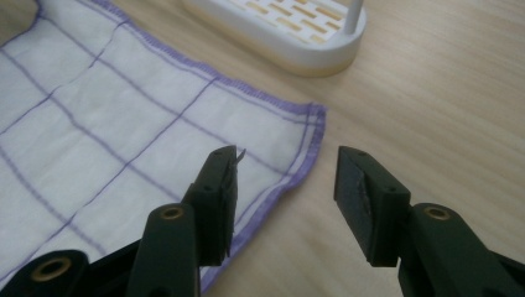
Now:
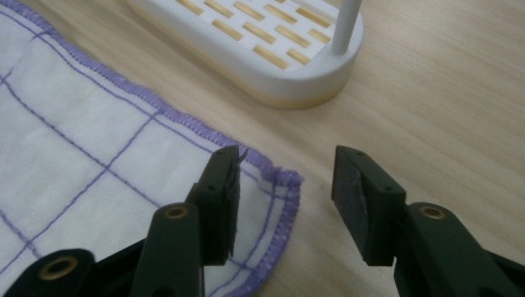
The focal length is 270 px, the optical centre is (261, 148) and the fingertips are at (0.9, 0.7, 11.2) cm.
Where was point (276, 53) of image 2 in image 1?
[302, 37]
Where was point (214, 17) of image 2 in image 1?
[255, 14]
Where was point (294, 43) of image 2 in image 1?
[314, 31]
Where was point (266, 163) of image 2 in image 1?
[299, 107]
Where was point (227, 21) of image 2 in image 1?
[264, 16]
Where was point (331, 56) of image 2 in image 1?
[343, 35]
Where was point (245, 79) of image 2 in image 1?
[280, 54]
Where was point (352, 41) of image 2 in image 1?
[358, 25]
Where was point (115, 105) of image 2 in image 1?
[182, 75]
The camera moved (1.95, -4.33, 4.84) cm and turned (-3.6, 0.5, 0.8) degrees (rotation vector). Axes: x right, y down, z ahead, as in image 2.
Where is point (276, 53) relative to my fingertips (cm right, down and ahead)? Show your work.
In image 1: (302, 37)
Lens distortion: small
Corrected for the turn = (302, 37) rotated by (3.6, -0.5, -0.8) degrees = (299, 16)
Parallax in y = 16 - 53 = -37 px
Pixels from centre = 16 - 148 = -132 px
Depth = (focal length * move down - pixels from centre * move ahead) / parallax = (270 * (-4.33) - (-132) * 4.84) / (-37) = (-1169.1 - (-638.88)) / (-37) = -530.22 / (-37) = 14.3 cm
Right of the camera = (x - centre x) * depth / focal length = (276 - 261) * 14.3 / 270 = 0.8 cm
Down from the camera = (y - centre y) * depth / focal length = (53 - 148) * 14.3 / 270 = -5.0 cm
From the fingertips = (right, down, depth) - fingertips = (0.8, -5.0, 14.3) - (0.9, 0.7, 11.2) = (-0.1, -5.7, 3.1) cm
Between the fingers? no
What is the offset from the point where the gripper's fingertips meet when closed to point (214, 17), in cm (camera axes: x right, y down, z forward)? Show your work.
In image 1: (255, 14)
Lens distortion: small
Corrected for the turn = (255, 14) rotated by (3.6, -0.5, -0.8) degrees = (250, -8)
Parallax in x = 250 - 214 = 36 px
Pixels from centre = 250 - 261 = -11 px
Depth = (focal length * move right - pixels from centre * move ahead) / parallax = (270 * 1.95 - (-11) * 4.84) / 36 = (526.5 - (-53.24)) / 36 = 579.74 / 36 = 16.1 cm
Right of the camera = (x - centre x) * depth / focal length = (214 - 261) * 16.1 / 270 = -2.8 cm
Down from the camera = (y - centre y) * depth / focal length = (17 - 148) * 16.1 / 270 = -7.8 cm
From the fingertips = (right, down, depth) - fingertips = (-2.8, -7.8, 16.1) - (0.9, 0.7, 11.2) = (-3.7, -8.5, 4.9) cm
Between the fingers? no
